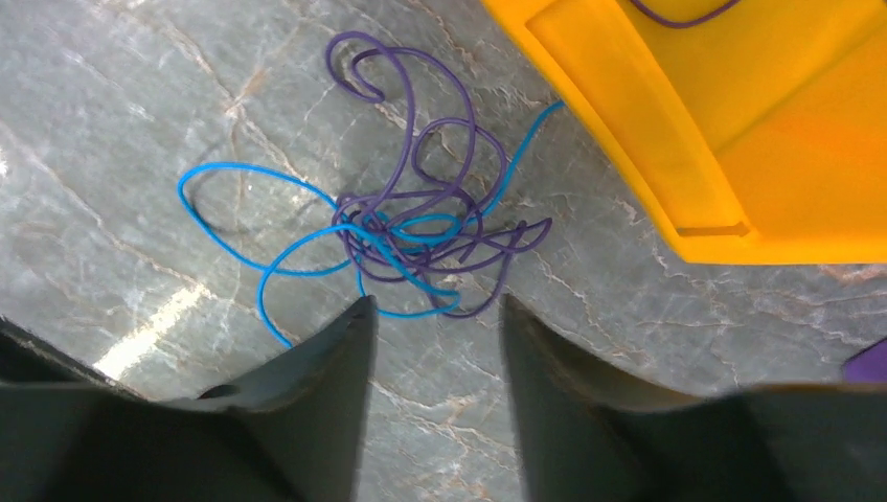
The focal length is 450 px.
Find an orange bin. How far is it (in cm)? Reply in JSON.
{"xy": [731, 107], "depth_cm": 16.5}
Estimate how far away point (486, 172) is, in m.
0.173
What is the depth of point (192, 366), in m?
0.206
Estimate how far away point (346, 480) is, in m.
0.103
